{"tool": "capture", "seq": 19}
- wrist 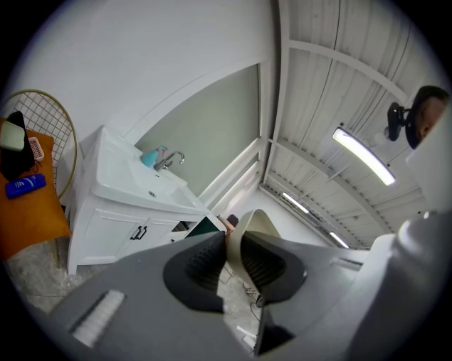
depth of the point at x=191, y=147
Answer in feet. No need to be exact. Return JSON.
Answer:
{"answer_ft": 4}
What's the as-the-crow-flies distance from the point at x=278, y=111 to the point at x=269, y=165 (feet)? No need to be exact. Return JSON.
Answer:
{"answer_ft": 6}
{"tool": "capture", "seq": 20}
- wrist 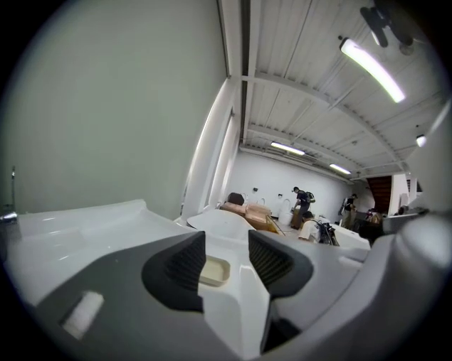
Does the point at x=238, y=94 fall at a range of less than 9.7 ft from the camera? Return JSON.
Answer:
{"answer": true}
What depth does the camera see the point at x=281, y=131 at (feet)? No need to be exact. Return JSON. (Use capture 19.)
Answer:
{"answer_ft": 7}
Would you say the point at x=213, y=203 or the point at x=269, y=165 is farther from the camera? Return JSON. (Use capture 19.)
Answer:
{"answer": "point at x=269, y=165"}
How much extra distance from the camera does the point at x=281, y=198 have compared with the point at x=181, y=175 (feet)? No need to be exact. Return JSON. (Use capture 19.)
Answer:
{"answer_ft": 10}
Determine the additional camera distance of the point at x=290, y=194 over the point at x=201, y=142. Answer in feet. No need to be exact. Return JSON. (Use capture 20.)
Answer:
{"answer_ft": 9}
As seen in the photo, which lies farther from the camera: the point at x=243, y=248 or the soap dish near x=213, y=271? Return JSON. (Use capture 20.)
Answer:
{"answer": "point at x=243, y=248"}
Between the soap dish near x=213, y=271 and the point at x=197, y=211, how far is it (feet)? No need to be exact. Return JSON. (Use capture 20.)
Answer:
{"answer_ft": 3}
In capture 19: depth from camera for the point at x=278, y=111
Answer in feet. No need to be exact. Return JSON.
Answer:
{"answer_ft": 5}
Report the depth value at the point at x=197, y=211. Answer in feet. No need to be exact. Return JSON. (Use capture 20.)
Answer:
{"answer_ft": 4}
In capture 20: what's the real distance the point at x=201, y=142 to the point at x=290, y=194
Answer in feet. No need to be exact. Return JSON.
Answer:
{"answer_ft": 14}
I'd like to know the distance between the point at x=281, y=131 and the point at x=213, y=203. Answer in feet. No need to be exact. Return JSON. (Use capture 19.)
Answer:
{"answer_ft": 8}
